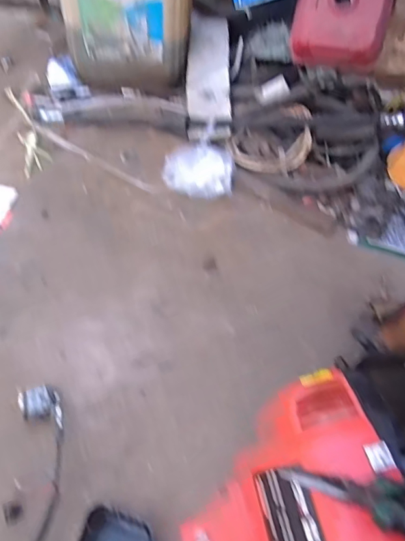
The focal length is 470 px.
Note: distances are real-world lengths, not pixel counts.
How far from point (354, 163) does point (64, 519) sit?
2.790 ft

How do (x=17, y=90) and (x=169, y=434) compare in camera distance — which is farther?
(x=17, y=90)

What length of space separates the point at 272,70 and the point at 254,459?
2.875 feet

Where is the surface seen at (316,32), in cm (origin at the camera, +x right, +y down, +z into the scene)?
(24.1, -50.5, 96.0)

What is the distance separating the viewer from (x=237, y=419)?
74.1 cm

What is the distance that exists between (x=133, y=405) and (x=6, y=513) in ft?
0.693

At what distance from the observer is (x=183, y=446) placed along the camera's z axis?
0.706m

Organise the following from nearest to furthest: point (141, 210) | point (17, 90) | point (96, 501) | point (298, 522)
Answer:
point (298, 522) → point (96, 501) → point (141, 210) → point (17, 90)

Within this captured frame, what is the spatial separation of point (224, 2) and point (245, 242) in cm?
63.2

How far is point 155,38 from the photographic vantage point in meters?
0.995

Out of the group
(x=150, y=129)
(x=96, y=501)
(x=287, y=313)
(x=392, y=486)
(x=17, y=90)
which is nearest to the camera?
(x=392, y=486)

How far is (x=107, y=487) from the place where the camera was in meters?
0.671

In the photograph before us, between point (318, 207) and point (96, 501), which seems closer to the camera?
point (96, 501)

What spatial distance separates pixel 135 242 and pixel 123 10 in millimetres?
499

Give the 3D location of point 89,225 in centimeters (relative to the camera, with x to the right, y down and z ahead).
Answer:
(-21.7, -8.8, 89.1)

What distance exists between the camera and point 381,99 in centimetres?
104.3

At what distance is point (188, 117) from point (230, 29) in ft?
1.016

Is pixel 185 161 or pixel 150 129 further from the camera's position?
pixel 150 129

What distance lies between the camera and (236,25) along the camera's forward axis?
1107mm

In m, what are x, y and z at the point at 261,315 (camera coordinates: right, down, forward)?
(0.104, 0.078, 0.837)

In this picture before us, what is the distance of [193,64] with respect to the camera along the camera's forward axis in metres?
1.072

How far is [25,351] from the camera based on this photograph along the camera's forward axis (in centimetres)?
74.9

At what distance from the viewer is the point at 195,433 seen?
0.719 m
